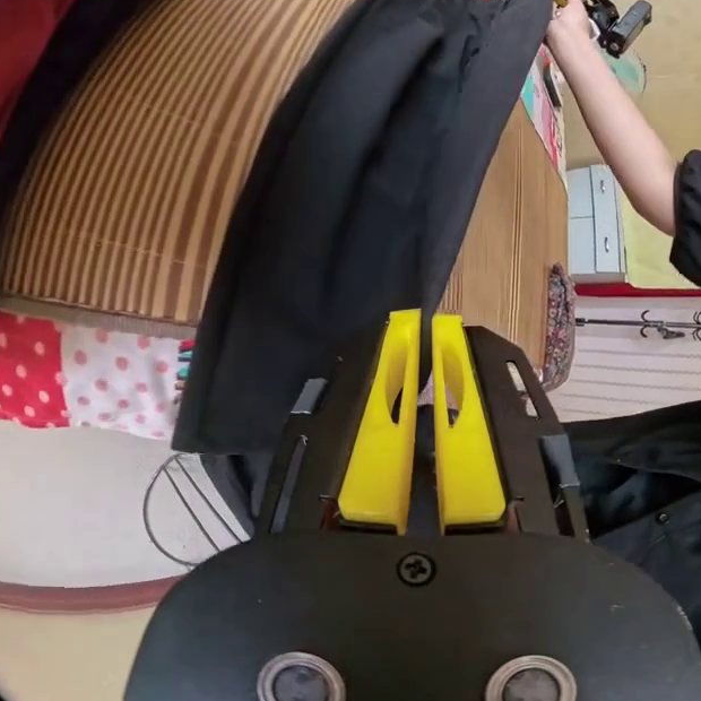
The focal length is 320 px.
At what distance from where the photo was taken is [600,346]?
2084 millimetres

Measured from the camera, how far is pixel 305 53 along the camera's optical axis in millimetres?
279

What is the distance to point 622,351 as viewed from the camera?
1.940m

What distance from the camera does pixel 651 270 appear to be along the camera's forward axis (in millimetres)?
1571

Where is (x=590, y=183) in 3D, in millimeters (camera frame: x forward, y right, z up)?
(1730, 1785, 1287)

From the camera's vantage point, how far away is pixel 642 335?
69.85 inches

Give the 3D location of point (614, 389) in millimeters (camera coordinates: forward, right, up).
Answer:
(2020, 2154, -386)

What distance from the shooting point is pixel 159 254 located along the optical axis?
0.242m

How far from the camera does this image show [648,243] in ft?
5.106

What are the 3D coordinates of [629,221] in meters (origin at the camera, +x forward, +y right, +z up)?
(1.644, 2.079, 0.982)

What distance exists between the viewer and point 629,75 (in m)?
0.665

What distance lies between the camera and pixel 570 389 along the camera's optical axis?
2339 mm
